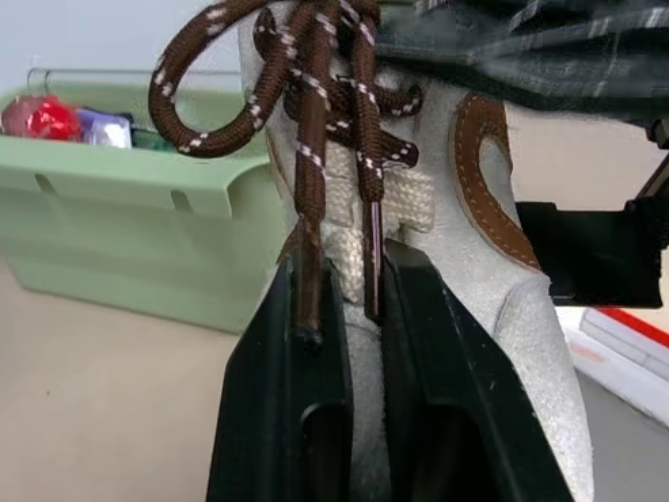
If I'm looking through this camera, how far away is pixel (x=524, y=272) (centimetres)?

10.6 cm

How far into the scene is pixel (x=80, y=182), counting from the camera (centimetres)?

28.0 cm

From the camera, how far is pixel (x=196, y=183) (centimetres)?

26.5 cm

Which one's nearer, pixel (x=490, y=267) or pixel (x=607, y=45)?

pixel (x=607, y=45)

